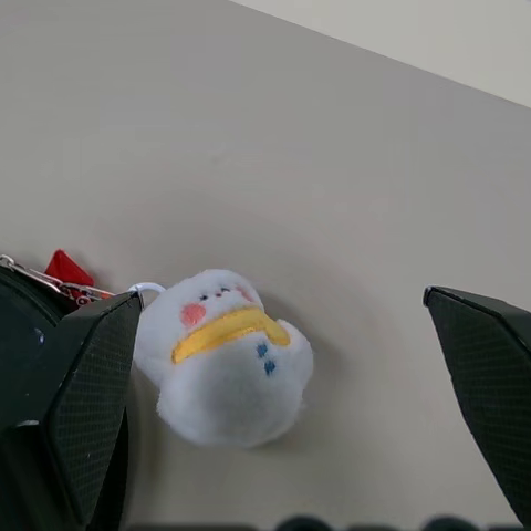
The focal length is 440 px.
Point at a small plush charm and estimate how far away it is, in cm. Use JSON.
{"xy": [221, 371], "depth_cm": 13.5}
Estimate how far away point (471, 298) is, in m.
0.091
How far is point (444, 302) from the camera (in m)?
0.099
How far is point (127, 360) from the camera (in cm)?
9.6
